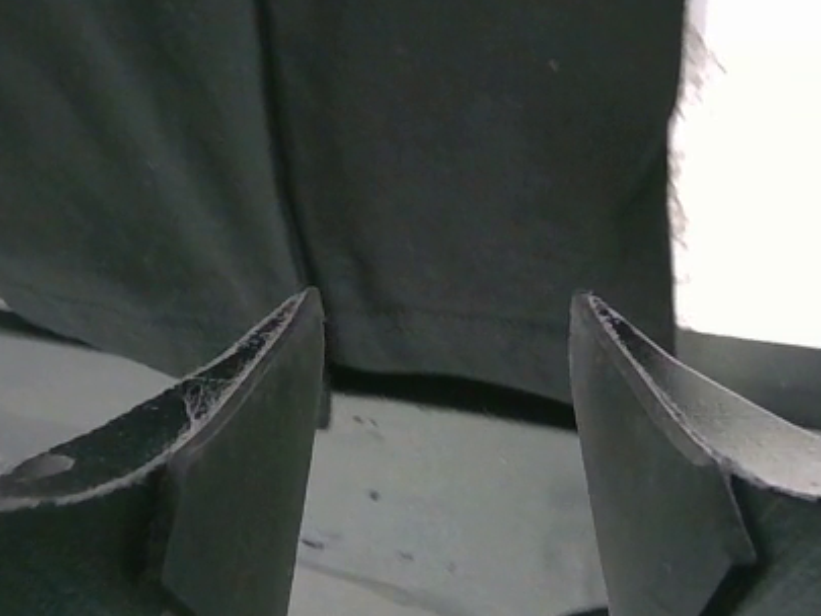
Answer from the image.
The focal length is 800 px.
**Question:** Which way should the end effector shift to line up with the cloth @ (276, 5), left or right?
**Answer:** left

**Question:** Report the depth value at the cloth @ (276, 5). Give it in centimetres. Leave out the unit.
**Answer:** 20.9

